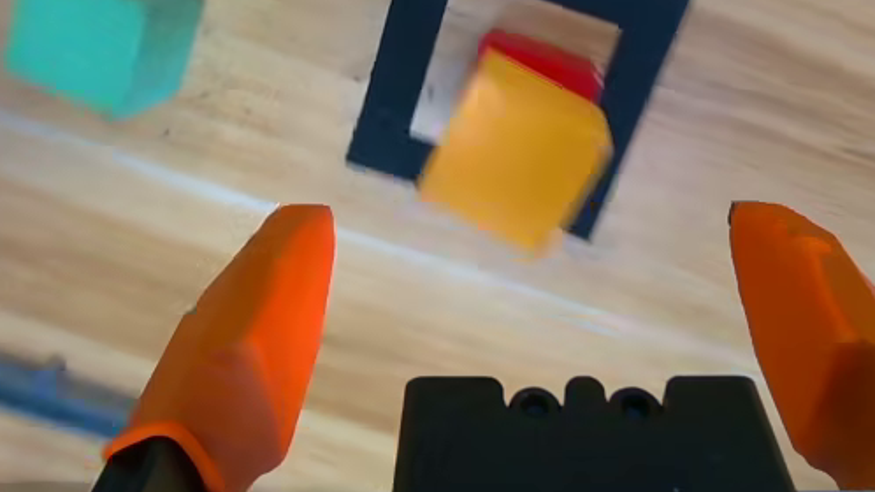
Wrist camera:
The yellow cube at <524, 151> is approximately four centimetres in width.
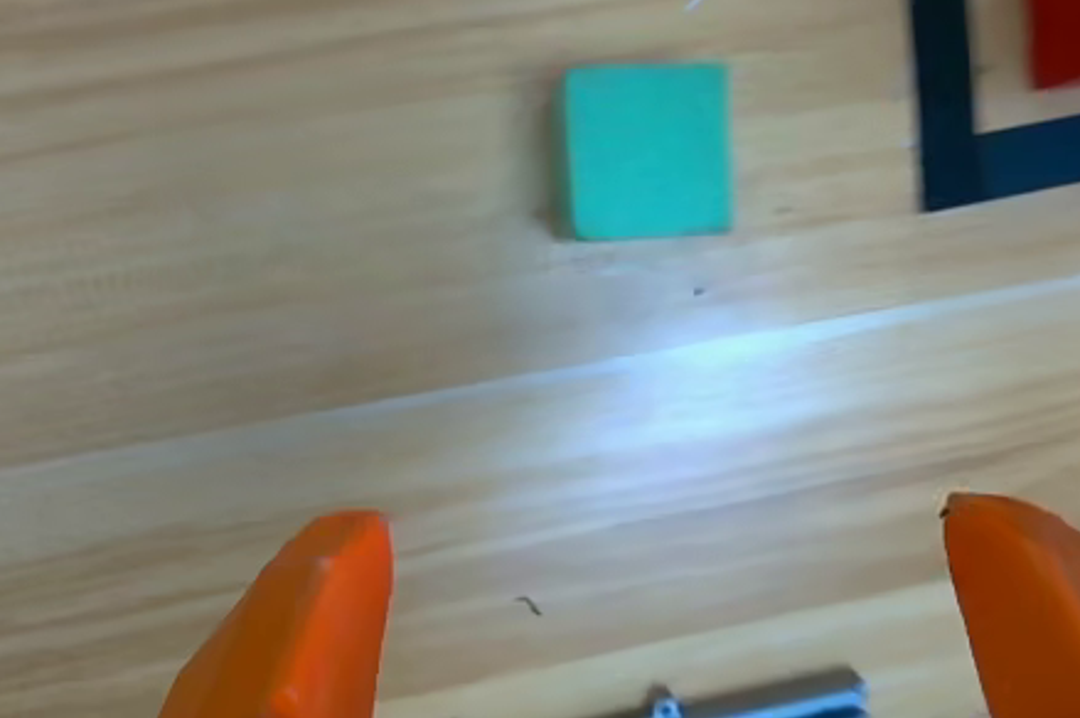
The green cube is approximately four centimetres in width.
